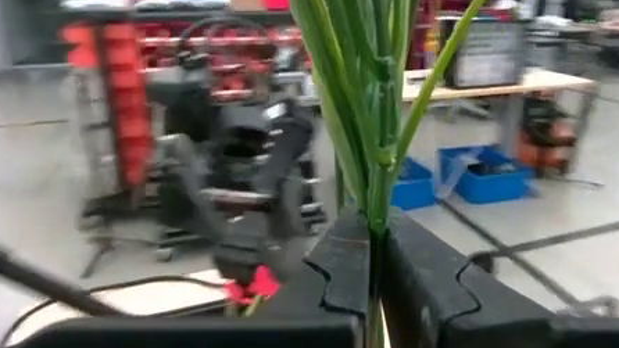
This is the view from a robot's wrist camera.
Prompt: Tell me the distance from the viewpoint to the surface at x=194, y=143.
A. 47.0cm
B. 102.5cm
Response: A

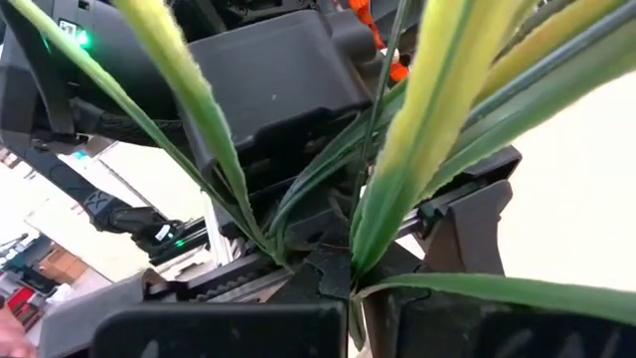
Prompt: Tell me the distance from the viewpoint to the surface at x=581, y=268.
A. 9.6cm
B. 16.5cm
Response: B

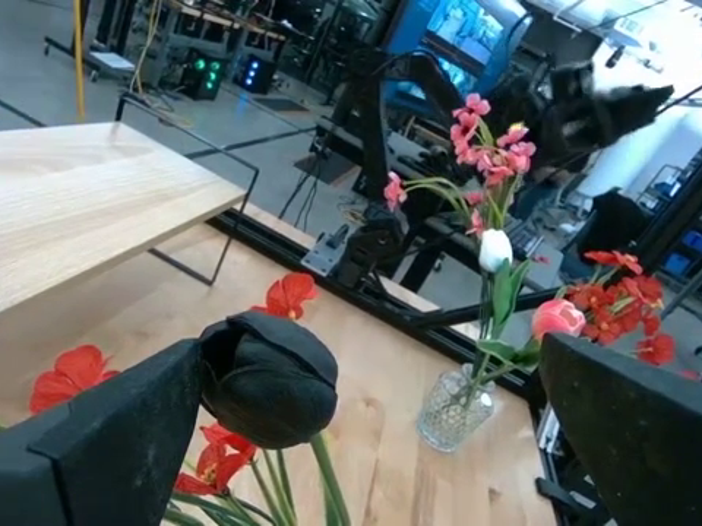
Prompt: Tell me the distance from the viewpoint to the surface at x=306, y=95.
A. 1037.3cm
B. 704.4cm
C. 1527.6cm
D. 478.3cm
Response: D

